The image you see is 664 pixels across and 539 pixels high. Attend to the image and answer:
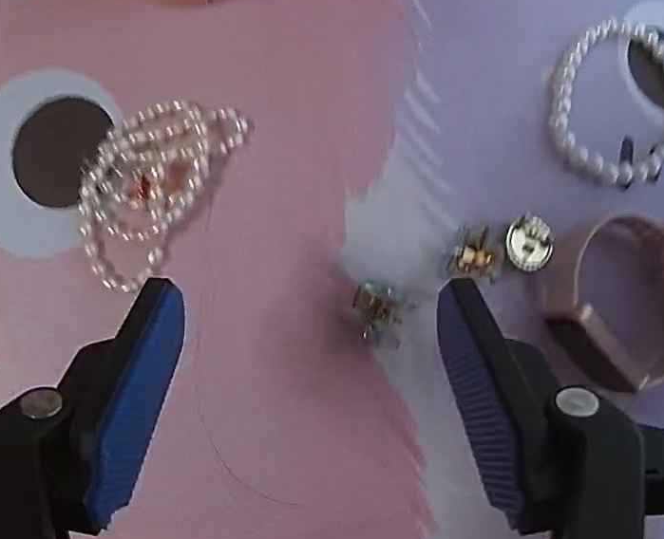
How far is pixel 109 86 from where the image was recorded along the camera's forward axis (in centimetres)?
19.3

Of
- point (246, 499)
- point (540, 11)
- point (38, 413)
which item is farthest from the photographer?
point (540, 11)

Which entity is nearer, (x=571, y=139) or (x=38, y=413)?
(x=38, y=413)

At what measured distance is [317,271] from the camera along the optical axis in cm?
19.5

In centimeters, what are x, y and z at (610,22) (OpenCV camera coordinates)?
(12.0, -9.8, 21.0)

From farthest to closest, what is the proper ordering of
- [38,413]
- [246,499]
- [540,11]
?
[540,11]
[246,499]
[38,413]

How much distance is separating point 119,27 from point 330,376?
14.8 centimetres

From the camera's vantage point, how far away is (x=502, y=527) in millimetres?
195

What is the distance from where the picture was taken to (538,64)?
0.692ft

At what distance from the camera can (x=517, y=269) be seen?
0.664 feet

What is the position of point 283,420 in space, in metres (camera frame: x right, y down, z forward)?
(-0.016, 0.051, 0.190)

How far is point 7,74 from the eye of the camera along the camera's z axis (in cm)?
18.9

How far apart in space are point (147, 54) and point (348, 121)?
0.256ft

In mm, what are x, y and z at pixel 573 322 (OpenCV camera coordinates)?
(78, 20, 180)

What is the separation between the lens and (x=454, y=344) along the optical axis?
0.11 meters

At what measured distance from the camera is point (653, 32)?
0.21 m

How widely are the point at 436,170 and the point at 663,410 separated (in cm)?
13.6

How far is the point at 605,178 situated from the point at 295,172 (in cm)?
11.8

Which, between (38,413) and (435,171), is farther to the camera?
(435,171)

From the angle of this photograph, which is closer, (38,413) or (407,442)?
(38,413)

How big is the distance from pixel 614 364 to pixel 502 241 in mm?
60

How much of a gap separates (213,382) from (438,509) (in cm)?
9.0

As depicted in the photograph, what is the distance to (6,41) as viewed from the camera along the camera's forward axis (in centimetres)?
18.9
